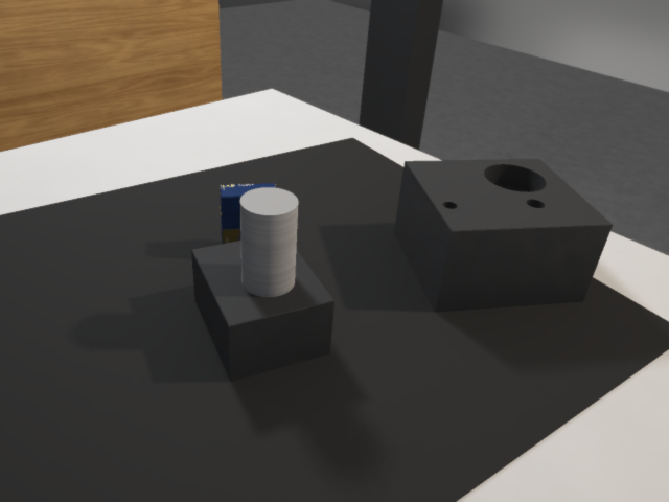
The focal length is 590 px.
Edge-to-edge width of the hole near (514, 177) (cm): 4.9
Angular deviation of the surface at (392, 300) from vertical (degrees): 90
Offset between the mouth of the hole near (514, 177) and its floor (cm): 1.9
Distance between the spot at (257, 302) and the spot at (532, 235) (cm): 19.3
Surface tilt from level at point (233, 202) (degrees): 88
